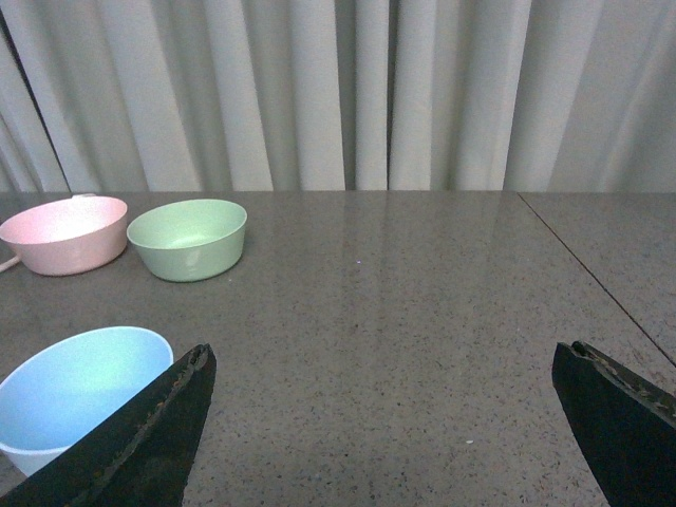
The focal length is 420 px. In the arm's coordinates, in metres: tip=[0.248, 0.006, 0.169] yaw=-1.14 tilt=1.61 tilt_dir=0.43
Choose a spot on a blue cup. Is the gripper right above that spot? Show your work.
Blue cup: at (74, 392)
Spot straight below the gripper: below the picture
Gap right in the picture ≈ -0.156 m
Gap up in the picture ≈ 0.089 m
Picture right, in the arm's axes = (cos(yaw), sin(yaw)) = (cos(-1.14), sin(-1.14)) = (0.418, -0.909)
Picture up, in the arm's axes = (-sin(yaw), cos(yaw)) = (0.909, 0.418)
Move = gap right × picture right + gap up × picture up = -0.156 × (0.418, -0.909) + 0.089 × (0.909, 0.418) = (0.016, 0.179) m
New position = tip + move = (0.248, 0.006) + (0.016, 0.179) = (0.264, 0.185) m
Length of the move = √(0.016² + 0.179²) = 0.180 m
Lined up (within 0.02 m)? 0.180 ≥ 0.02, so no
